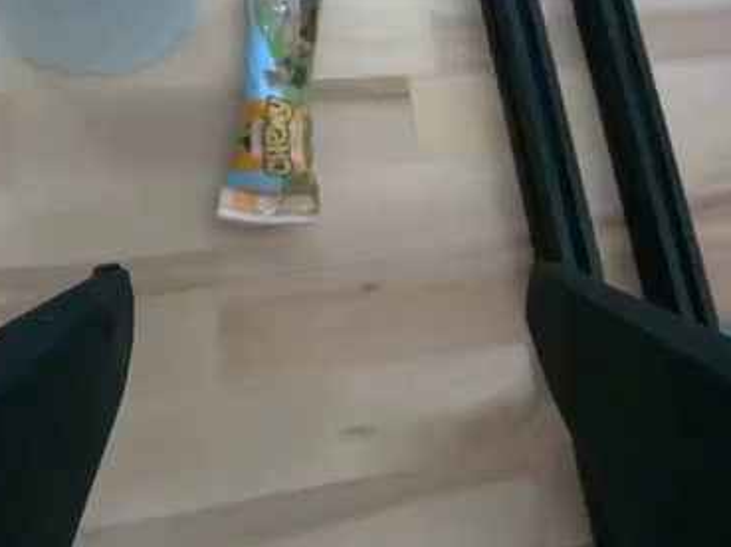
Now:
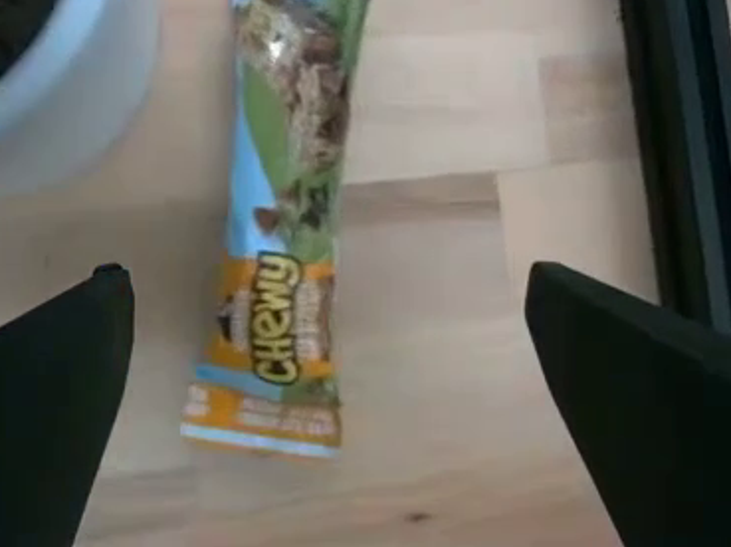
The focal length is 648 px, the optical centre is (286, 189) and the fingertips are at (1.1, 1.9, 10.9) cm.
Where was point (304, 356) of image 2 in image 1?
[295, 159]
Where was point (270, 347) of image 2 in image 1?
[275, 152]
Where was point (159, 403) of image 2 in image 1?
[197, 212]
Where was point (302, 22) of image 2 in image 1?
out of view
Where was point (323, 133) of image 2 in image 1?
[303, 34]
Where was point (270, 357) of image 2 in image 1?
[275, 158]
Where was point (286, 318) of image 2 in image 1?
[284, 134]
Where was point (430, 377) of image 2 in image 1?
[373, 198]
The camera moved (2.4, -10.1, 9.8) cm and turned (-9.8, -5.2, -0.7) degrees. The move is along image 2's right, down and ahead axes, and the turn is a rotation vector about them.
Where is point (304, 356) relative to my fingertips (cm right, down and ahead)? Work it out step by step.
In image 1: (295, 159)
Lens distortion: small
With the camera's turn undone = (295, 159) rotated by (9.8, 5.2, 0.7) degrees = (356, 46)
Parallax in y = 46 − 356 = -310 px
Pixels from centre = 46 − 189 = -143 px
Depth = (focal length × move down − pixels from centre × move ahead) / parallax = (648 × (-10.1) − (-143) × 9.8) / (-310) = (-6544.8 − (-1401.4)) / (-310) = -5143.4 / (-310) = 16.6 cm
Right of the camera = (x − centre x) × depth / focal length = (304 − 286) × 16.6 / 648 = 0.5 cm
Down from the camera = (y − centre y) × depth / focal length = (356 − 189) × 16.6 / 648 = 4.3 cm
Offset = (right, down, depth) − fingertips = (0.5, 4.3, 16.6) − (1.1, 1.9, 10.9) = (-0.6, 2.4, 5.7) cm
Between the fingers? no
